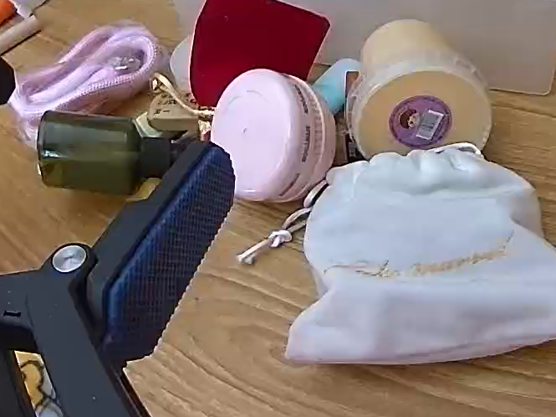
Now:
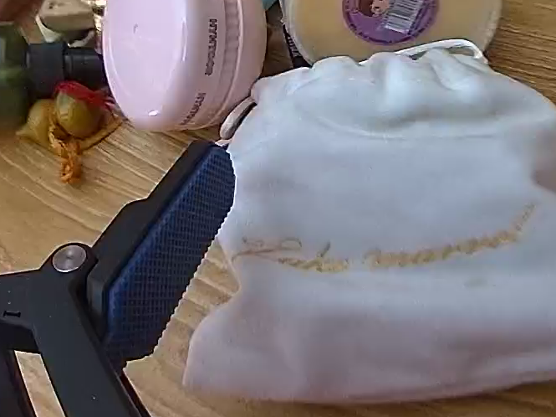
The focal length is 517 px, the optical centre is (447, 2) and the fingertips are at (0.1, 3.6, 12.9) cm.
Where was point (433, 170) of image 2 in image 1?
[452, 216]
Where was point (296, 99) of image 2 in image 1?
[363, 178]
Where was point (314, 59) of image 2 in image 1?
[370, 155]
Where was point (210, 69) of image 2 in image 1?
[305, 158]
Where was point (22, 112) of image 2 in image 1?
[131, 185]
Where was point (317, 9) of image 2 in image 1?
[373, 124]
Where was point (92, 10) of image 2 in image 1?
[197, 117]
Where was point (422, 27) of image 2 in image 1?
[440, 135]
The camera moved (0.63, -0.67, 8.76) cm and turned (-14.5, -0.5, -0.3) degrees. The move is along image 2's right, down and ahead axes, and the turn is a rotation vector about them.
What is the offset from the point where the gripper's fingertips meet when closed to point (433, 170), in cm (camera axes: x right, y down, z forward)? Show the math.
In image 1: (452, 216)
Lens distortion: too large to triangulate
Estimated depth ≈ 12.0 cm
Right of the camera ≈ -0.3 cm
Down from the camera ≈ 4.1 cm
Offset = (right, down, depth) − fingertips = (-0.3, 4.1, 12.0) − (0.1, 3.6, 12.9) = (-0.4, 0.5, -0.9) cm
Between the fingers? yes
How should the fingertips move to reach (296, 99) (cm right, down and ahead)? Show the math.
In image 1: (363, 178)
Lens distortion: small
Without the rotation = (363, 178) rotated by (14.5, 0.5, 0.3) degrees = (371, 40)
Parallax in x = 371 − 296 = 75 px
Pixels from centre = 371 − 447 = -76 px
Depth = (focal length × move right − pixels from centre × move ahead) / parallax = (517 × 0.63 − (-76) × 8.76) / 75 = (325.71 − (-665.76)) / 75 = 991.47 / 75 = 13.2 cm
Right of the camera ≈ -4.0 cm
Down from the camera ≈ 2.6 cm
Offset = (right, down, depth) − fingertips = (-4.0, 2.6, 13.2) − (0.1, 3.6, 12.9) = (-4.1, -1.0, 0.3) cm
Between the fingers? maybe
